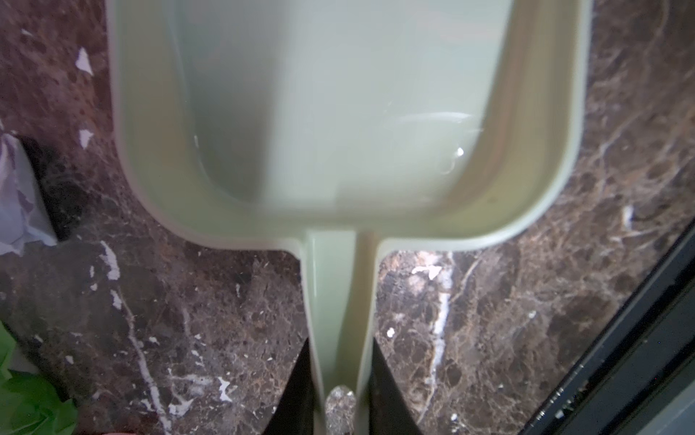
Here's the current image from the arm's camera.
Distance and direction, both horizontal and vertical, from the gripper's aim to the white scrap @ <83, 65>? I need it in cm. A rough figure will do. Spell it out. Ten centimetres left, nine centimetres up.
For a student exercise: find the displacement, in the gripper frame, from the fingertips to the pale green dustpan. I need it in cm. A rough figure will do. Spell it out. Zero centimetres right, seven centimetres up, three centimetres forward.
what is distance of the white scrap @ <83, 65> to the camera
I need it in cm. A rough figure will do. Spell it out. Ten centimetres.
